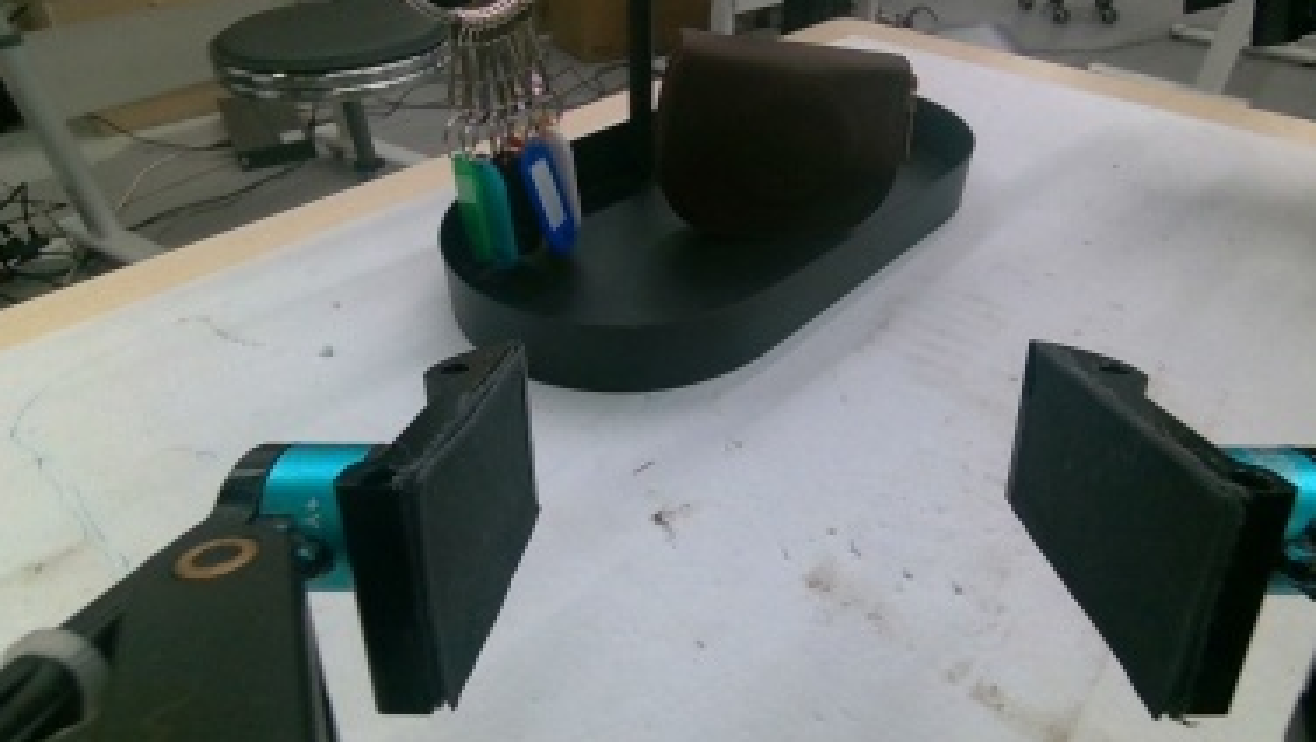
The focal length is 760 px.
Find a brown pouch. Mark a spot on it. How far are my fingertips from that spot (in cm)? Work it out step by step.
Where the fingertips would meet: pixel (772, 435), depth ≈ 11.4 cm
Brown pouch: pixel (782, 113), depth ≈ 31.3 cm
Ahead = object depth − fingertip depth = 31.3 − 11.4 = 19.9 cm
Right of the fingertips ≈ 2.1 cm
Down from the fingertips ≈ -11.9 cm
Straight-line distance = √(ahead² + right² + down²) = √(19.9² + 2.1² + (-11.9)²) = 23.3 cm
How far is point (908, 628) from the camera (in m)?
0.205
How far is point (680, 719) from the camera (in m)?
0.185
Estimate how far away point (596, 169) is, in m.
0.387
